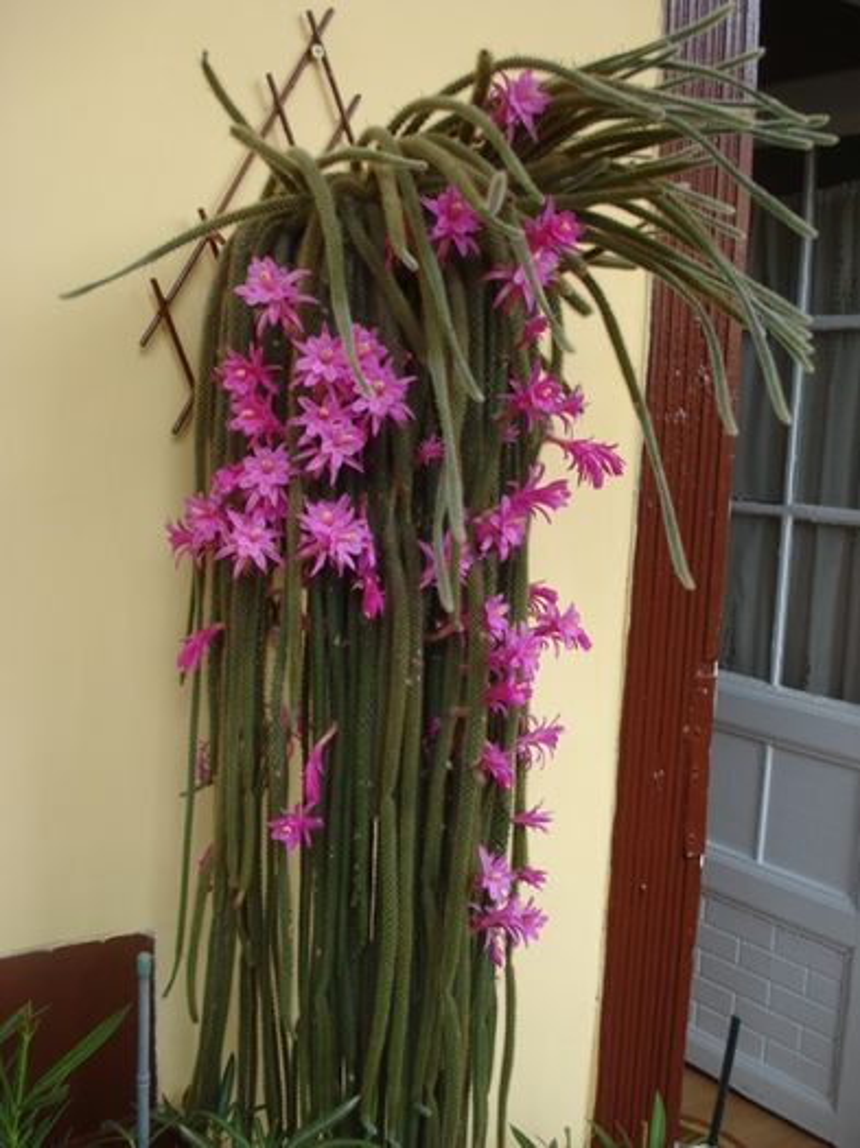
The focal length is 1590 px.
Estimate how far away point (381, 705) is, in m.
1.982
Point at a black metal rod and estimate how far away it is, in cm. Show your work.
Position in the image: (723, 1083)
Edge pixels: (712, 1146), (736, 1017)
Size in the image = sqrt((736 - 712)**2 + (1146 - 1017)**2) = 131 px
Physical size ~ 19.9 cm
Depth = focal length * physical size / size in the image = 1590 * 19.9 / 131 = 241.5 cm
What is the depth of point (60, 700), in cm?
226.5
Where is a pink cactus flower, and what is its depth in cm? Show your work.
Position in the image: (274, 294)
Edge pixels: (252, 259), (298, 333)
Size in the image = sqrt((298 - 252)**2 + (333 - 259)**2) = 87 px
Physical size ~ 10.5 cm
Depth = focal length * physical size / size in the image = 1590 * 10.5 / 87 = 191.9 cm
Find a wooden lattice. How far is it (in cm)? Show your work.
Position in the image: (215, 241)
Edge pixels: (176, 434), (333, 9)
Size in the image = sqrt((333 - 176)**2 + (434 - 9)**2) = 453 px
Physical size ~ 65.2 cm
Depth = focal length * physical size / size in the image = 1590 * 65.2 / 453 = 228.8 cm
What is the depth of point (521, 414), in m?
2.003
